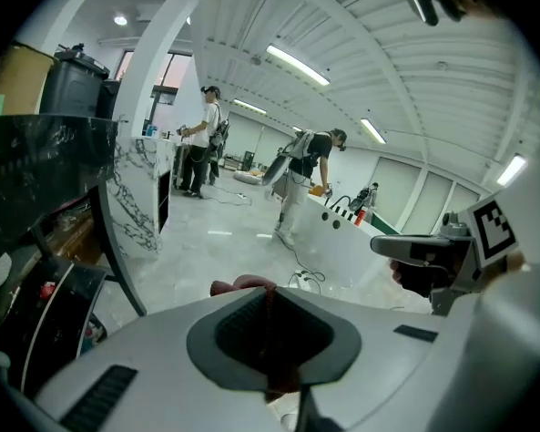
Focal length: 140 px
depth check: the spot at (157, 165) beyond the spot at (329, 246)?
No
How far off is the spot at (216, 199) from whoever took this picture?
Somewhere near 2.32 m.
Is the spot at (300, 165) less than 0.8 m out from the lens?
No
